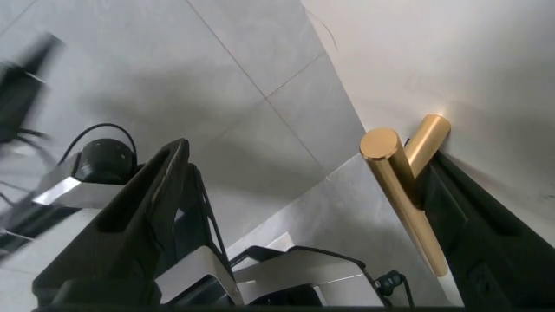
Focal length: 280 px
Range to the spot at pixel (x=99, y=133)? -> I'd say 607 mm.
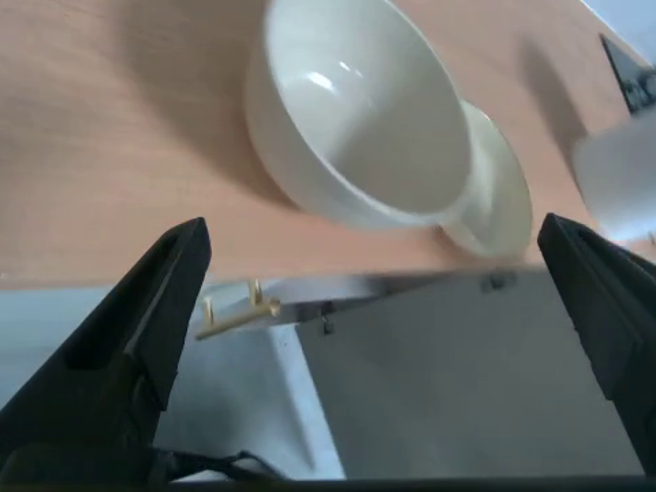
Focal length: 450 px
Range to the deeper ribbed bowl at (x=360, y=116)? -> I'd say 292 mm.
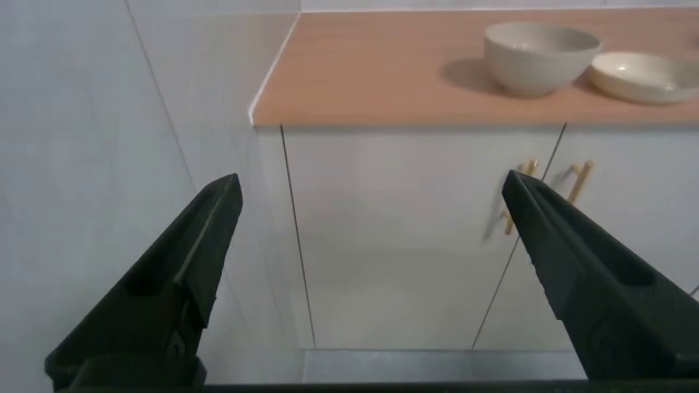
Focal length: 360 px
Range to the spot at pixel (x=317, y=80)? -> I'd say 515 mm.
